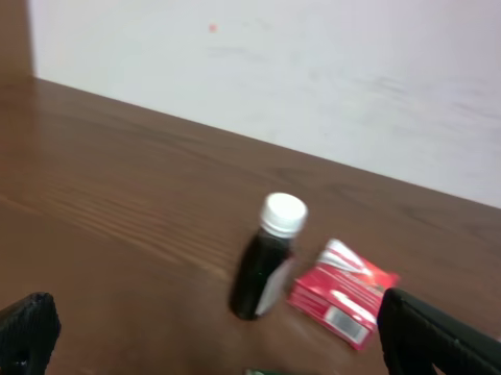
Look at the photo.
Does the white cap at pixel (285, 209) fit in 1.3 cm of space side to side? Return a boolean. False
